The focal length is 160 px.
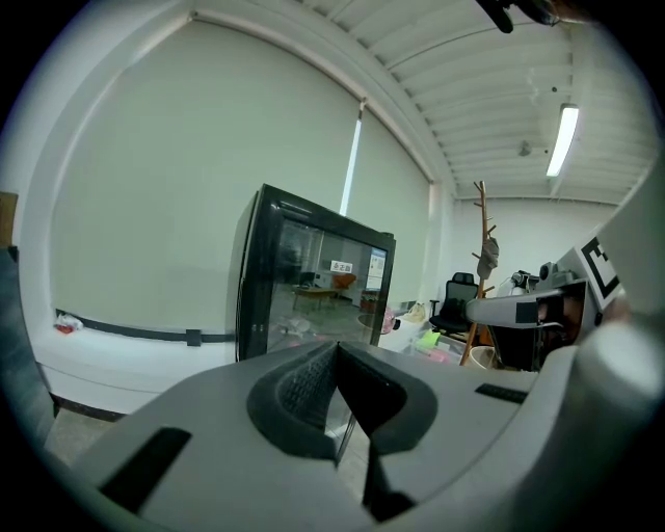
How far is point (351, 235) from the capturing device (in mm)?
329

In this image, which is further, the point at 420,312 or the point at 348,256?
the point at 420,312

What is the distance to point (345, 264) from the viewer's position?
1.081 ft

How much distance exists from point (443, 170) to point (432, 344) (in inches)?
103.02

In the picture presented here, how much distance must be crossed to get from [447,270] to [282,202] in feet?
10.072

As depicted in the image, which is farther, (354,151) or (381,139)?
(381,139)

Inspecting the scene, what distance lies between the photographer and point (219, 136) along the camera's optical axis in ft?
1.838

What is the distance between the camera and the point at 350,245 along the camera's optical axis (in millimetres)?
333

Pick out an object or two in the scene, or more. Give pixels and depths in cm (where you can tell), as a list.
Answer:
- wooden coat stand (485, 218)
- office chair (456, 304): 196.7 cm

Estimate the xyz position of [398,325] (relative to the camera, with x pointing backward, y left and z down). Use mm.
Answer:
(-1484, -650, 646)

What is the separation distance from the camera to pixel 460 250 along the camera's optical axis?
2.622 metres

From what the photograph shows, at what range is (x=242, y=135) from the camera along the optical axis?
0.631 metres

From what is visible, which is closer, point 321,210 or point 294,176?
point 321,210

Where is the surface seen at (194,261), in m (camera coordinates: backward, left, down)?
(-0.594, 0.659, -0.008)

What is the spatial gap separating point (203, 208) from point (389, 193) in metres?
1.543

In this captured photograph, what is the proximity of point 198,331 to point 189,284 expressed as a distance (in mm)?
271

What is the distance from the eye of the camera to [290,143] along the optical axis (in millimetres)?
810

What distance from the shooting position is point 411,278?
78.71 inches
